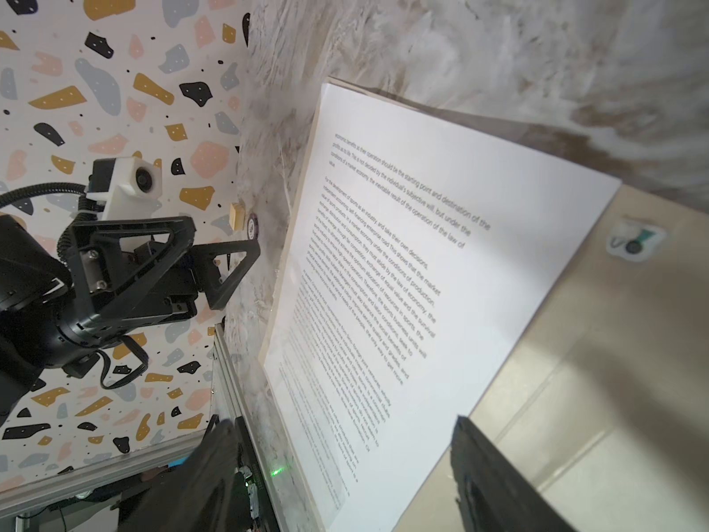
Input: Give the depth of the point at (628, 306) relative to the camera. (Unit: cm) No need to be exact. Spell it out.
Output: Ten centimetres
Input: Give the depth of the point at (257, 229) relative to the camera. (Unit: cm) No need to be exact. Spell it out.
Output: Thirty-eight centimetres
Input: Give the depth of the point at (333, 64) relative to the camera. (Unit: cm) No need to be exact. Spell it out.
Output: Twenty-three centimetres
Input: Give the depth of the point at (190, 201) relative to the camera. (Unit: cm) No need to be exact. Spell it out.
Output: Fifty centimetres
